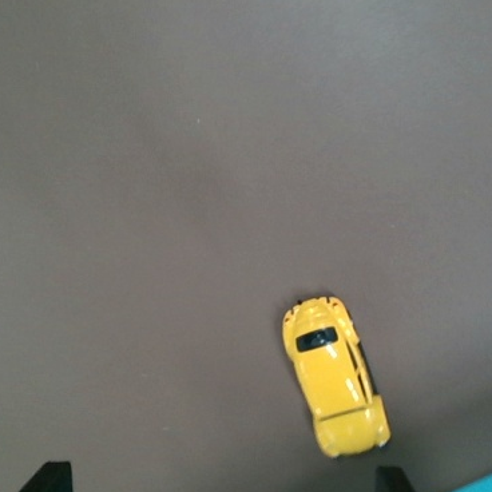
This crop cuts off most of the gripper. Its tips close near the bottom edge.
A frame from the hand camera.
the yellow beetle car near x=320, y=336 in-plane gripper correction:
Right: 1.8 in, up: 0.5 in.
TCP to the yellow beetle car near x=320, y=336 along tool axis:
5.9 in.
